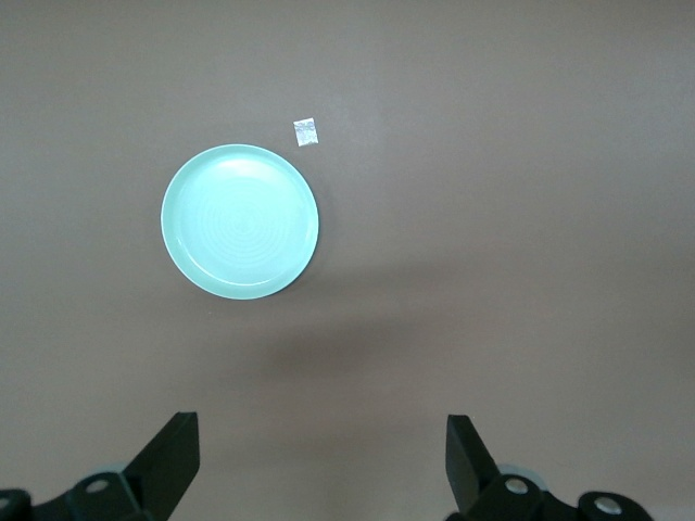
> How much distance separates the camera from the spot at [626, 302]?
56.9cm, roughly.
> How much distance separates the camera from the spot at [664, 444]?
61.2cm, roughly.
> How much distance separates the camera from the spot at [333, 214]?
52.2cm, roughly.
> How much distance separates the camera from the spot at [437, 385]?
57.0cm, roughly.
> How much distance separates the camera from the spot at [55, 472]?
55.1cm, roughly.
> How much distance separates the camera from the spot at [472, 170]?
52.5cm, roughly.
